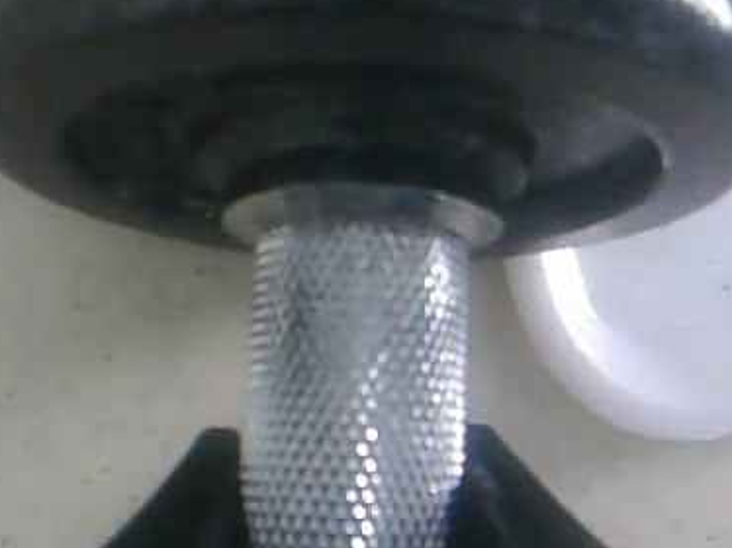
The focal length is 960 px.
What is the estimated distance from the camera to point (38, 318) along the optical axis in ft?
0.503

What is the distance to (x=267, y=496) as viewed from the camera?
0.097 metres

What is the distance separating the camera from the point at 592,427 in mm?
179

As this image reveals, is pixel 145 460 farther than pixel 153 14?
Yes

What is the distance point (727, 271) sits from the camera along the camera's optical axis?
7.79 inches

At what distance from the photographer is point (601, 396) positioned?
0.181m

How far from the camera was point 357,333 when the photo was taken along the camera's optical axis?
95 millimetres

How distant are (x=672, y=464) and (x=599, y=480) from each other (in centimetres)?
1.6

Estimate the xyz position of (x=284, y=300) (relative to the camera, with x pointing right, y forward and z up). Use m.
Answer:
(-0.008, 0.098, -0.003)

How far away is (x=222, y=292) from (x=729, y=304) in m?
0.103

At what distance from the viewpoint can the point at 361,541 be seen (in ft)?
0.307

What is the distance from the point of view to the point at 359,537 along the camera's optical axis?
94 mm

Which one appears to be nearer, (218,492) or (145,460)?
(218,492)

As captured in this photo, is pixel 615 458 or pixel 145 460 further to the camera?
pixel 615 458

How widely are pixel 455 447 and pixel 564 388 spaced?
0.084 m

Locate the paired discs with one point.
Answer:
(365, 79)

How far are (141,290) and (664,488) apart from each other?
4.02 inches

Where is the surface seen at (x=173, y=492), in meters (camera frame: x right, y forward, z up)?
(-0.020, 0.099, -0.023)
